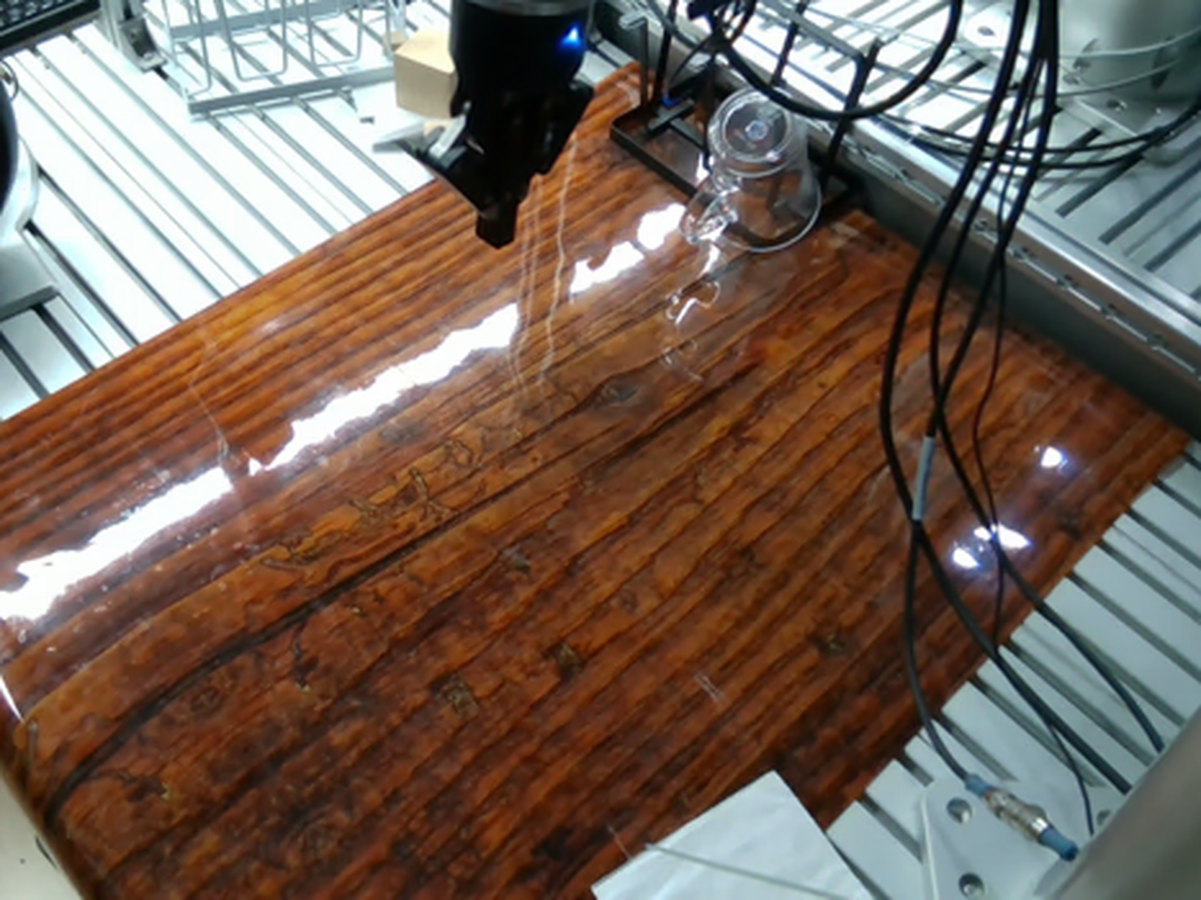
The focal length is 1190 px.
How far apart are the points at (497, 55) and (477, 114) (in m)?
0.04
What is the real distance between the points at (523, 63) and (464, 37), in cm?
3.4
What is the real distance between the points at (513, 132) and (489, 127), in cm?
1.4
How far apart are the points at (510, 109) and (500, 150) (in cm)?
2.8
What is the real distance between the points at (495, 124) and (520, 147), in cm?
3.8
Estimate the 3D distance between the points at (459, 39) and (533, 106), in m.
0.07
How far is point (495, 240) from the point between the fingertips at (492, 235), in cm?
1.1
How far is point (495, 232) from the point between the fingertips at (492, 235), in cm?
1.4
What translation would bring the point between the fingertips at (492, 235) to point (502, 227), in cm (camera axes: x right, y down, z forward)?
0.6, -0.2, -1.7
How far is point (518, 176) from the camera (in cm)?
70.3
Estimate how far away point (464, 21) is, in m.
0.61
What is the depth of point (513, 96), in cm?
65.3
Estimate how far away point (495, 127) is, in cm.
65.8
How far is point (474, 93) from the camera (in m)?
0.63
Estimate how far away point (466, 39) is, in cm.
61.8
